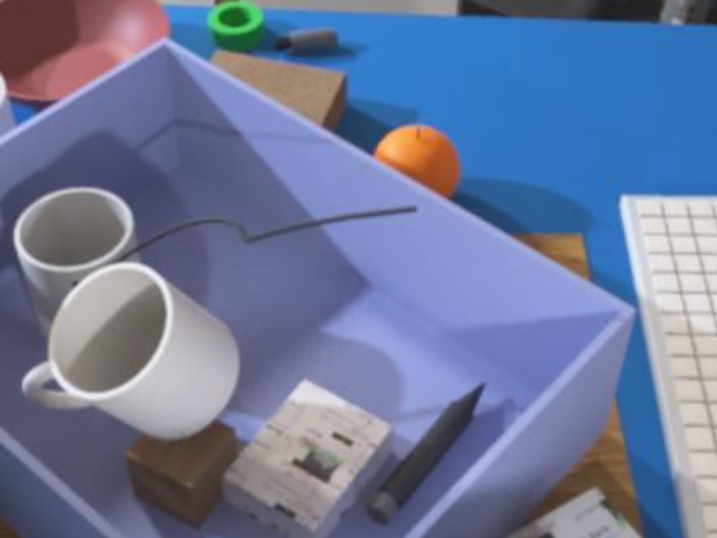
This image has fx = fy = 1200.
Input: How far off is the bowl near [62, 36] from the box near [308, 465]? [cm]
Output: around 52.3 centimetres
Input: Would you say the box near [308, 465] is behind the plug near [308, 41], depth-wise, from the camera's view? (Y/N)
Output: N
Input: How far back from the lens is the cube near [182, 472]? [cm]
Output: around 69.9 centimetres
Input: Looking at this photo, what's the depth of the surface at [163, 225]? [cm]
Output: around 90.5 centimetres
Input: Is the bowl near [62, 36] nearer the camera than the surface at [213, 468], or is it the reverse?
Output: the surface at [213, 468]
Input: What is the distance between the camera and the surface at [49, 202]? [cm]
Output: around 79.1 centimetres
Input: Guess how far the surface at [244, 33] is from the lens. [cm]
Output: around 105.0 centimetres
